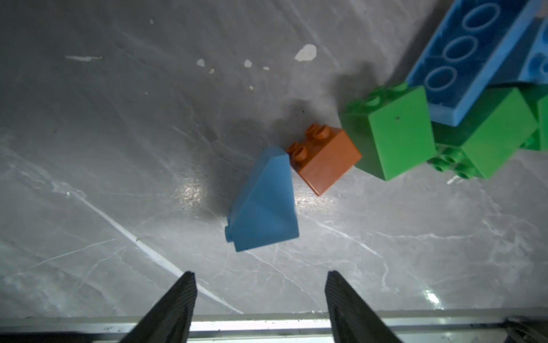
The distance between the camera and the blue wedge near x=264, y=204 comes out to 4.1 in.
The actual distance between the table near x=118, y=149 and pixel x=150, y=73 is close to 1.9 in.
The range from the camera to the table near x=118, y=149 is 4.7 in.
